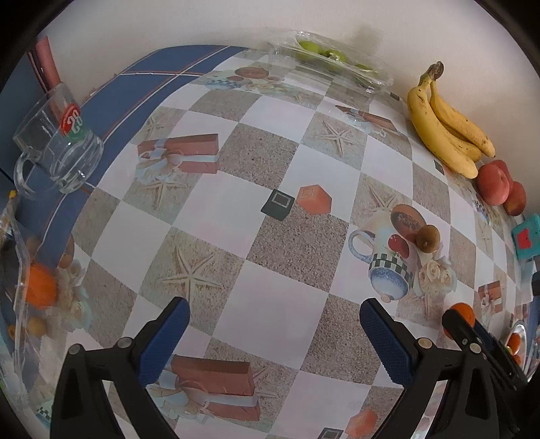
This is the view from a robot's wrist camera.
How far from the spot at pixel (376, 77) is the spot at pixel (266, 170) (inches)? 8.1 inches
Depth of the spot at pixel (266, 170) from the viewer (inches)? 6.9 inches
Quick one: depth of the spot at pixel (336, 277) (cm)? 15.1 centimetres
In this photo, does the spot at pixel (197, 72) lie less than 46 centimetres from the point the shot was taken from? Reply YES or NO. YES
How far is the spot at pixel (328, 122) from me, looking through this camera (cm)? 20.3 centimetres
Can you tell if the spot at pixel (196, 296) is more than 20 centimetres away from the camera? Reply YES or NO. NO
